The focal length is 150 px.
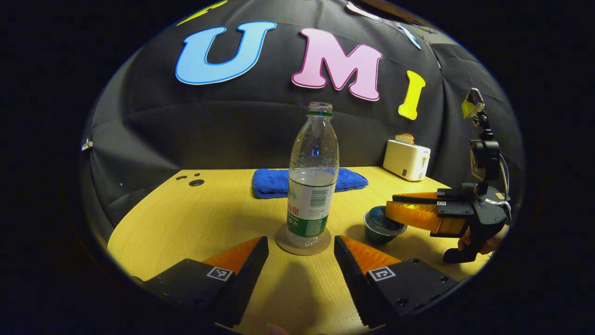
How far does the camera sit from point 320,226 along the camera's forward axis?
0.618 feet

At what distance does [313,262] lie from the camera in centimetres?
17.5

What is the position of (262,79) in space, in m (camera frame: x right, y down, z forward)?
(-0.100, -0.292, 0.339)

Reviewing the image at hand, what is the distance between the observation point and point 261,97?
1.218ft

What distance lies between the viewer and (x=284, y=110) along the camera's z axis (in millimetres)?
411

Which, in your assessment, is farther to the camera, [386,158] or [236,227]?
[386,158]

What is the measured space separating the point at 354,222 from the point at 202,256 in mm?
288

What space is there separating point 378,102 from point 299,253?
0.603 meters

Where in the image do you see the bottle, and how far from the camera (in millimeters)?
(312, 179), 156 millimeters

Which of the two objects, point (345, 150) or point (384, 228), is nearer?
point (384, 228)

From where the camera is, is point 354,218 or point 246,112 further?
point 246,112

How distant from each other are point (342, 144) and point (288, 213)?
1.384 feet

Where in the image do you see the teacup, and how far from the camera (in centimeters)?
[382, 227], 18.1 centimeters

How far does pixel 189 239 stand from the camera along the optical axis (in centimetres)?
18.2

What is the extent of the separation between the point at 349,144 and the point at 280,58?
0.422 metres

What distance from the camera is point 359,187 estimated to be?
423mm

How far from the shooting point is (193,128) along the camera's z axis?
368mm

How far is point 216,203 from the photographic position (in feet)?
0.999

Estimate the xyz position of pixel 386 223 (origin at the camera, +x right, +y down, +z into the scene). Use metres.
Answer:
(0.136, 0.091, 0.184)
